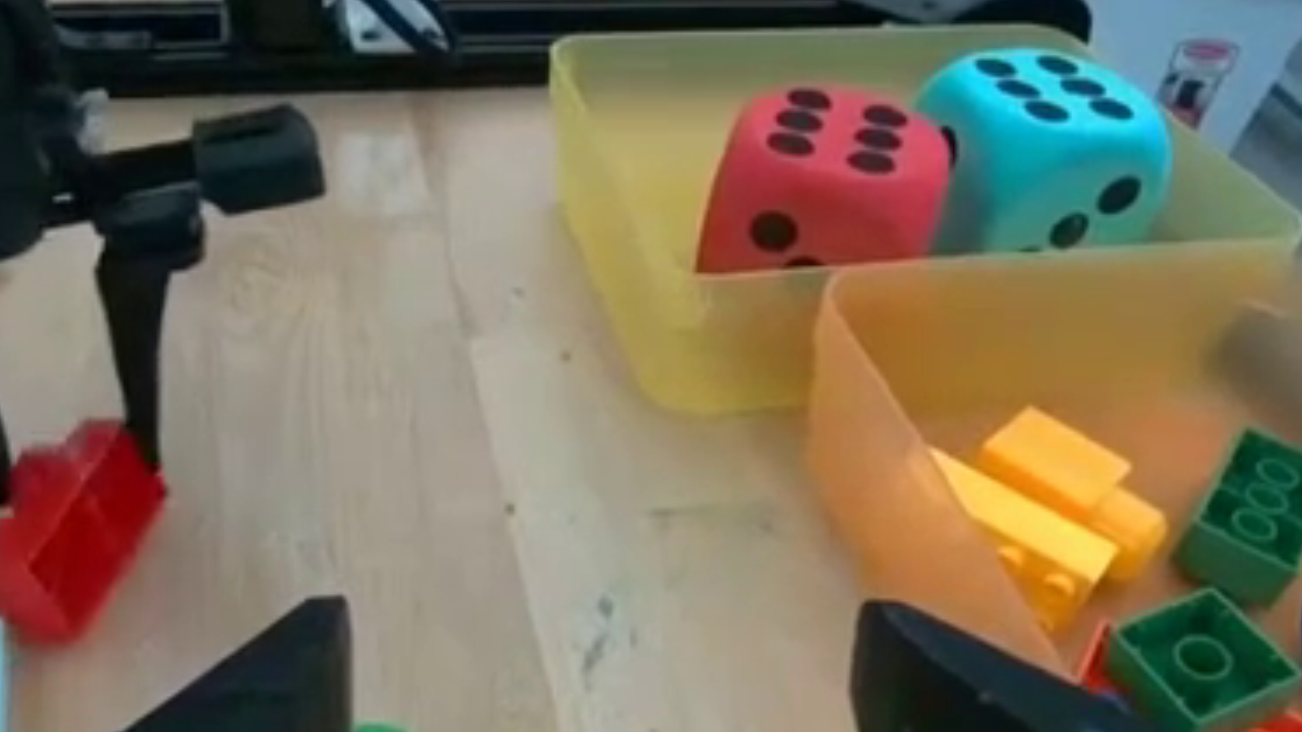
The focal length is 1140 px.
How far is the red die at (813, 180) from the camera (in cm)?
39.5
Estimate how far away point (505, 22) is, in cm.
61.8
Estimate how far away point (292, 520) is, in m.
0.368
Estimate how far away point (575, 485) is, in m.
0.386
